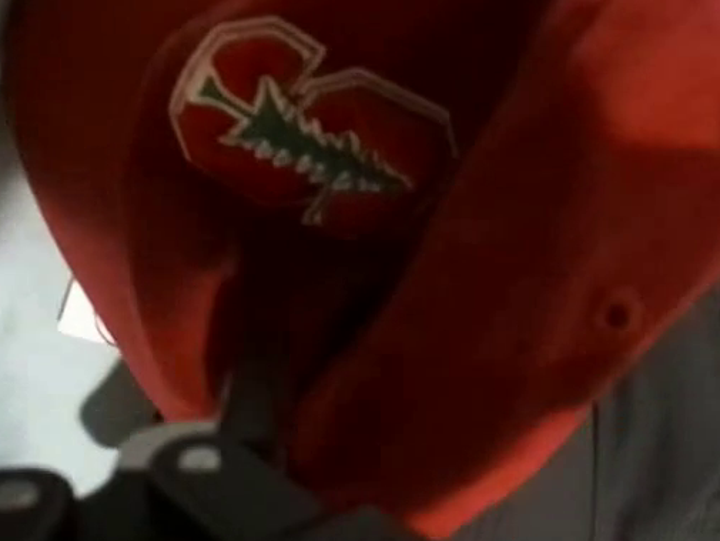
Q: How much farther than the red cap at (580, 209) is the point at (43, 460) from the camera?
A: By about 6.3 inches.
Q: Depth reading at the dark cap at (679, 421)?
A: It's about 10.3 inches away.
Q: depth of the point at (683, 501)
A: Its depth is about 10.4 inches.
